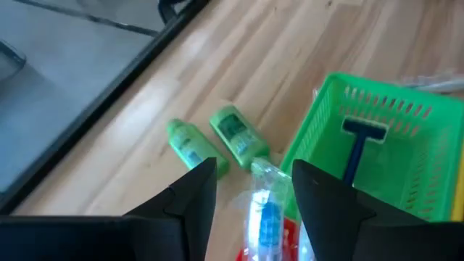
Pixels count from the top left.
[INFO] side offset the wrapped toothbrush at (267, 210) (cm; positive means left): -1
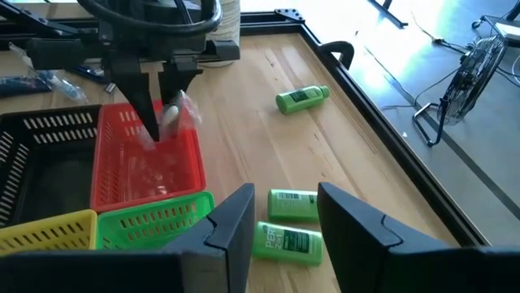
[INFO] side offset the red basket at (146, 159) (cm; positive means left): 17
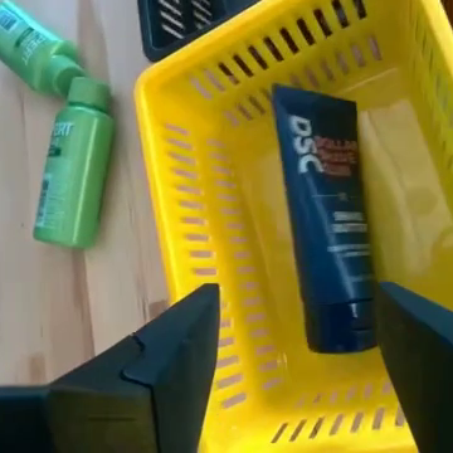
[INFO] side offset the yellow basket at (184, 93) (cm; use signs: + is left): 4
